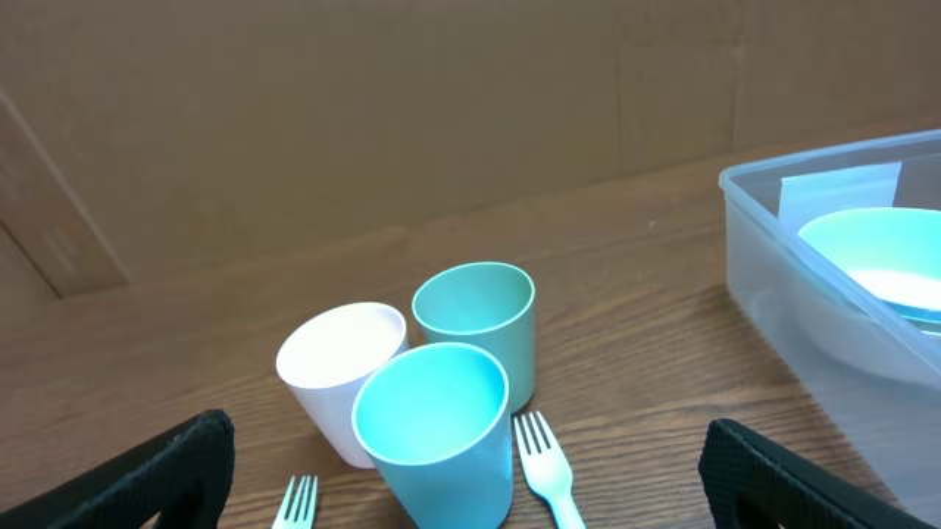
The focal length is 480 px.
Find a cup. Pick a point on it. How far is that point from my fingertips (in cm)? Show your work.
Where the fingertips would meet: at (467, 435), depth ≈ 9.5 cm
Cup: at (338, 347), depth ≈ 30.2 cm
Forward = object depth − fingertip depth = 30.2 − 9.5 = 20.7 cm
Right of the fingertips ≈ -8.3 cm
Down from the fingertips ≈ 1.8 cm
Distance = √(forward² + right² + down²) = √(20.7² + (-8.3)² + 1.8²) = 22.4 cm
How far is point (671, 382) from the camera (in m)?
0.312
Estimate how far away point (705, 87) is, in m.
0.570
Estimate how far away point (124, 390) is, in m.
0.421
